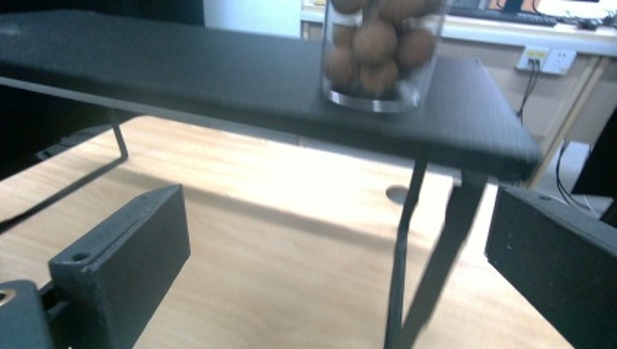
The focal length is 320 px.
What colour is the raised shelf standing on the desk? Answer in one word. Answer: Black
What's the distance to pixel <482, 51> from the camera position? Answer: About 136.4cm from the camera.
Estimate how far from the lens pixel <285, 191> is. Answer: 46.4cm from the camera.
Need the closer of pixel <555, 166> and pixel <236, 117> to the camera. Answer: Pixel <236, 117>, it seems.
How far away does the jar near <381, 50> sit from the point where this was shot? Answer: Roughly 16.8cm.
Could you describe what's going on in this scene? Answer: A robot's gripper, with its two dark jaws at the left and right edges, is facing a raised shelf on thin legs above a wooden surface. A see-through container of round brown objects sits on the shelf. Behind it are another desk, a wall socket and some cables.
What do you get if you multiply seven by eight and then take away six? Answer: Fifty
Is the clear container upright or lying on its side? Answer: The clear container is standing upright.
